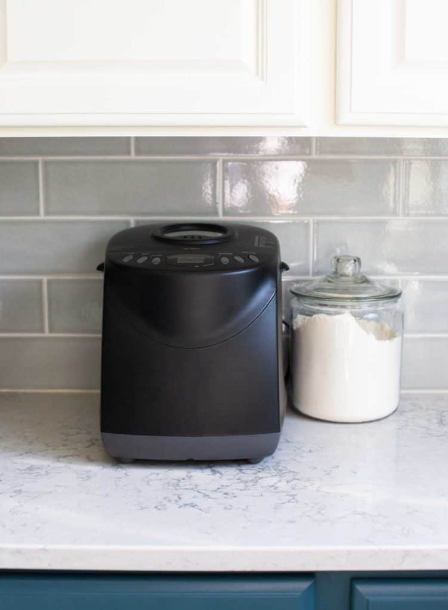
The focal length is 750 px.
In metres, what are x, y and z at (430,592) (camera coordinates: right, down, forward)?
(0.23, 0.31, 0.82)

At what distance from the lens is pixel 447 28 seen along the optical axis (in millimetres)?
930

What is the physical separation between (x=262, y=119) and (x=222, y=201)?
33 centimetres

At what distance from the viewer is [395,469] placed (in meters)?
1.00

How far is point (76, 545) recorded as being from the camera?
796mm

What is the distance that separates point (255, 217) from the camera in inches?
50.0

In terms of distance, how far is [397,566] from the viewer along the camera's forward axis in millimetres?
800

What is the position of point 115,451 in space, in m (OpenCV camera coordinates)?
(-0.14, 0.20, 1.00)

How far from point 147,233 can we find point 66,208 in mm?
212

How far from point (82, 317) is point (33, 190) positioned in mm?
233

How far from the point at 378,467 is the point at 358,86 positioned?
501mm

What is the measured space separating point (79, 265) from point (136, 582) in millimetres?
623

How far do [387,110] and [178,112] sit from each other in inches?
10.4

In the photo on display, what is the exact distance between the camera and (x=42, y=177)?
4.17 ft

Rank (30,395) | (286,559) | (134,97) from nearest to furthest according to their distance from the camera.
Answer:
(286,559) < (134,97) < (30,395)

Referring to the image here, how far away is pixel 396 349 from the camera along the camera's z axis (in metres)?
1.16

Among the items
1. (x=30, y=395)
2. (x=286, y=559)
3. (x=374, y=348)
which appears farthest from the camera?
(x=30, y=395)

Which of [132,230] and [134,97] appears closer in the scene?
[134,97]

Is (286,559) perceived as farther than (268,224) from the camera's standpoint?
No

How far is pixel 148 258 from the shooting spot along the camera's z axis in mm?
1021

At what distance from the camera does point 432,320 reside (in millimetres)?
1302

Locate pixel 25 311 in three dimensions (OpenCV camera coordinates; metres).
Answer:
(-0.35, 0.01, 1.31)
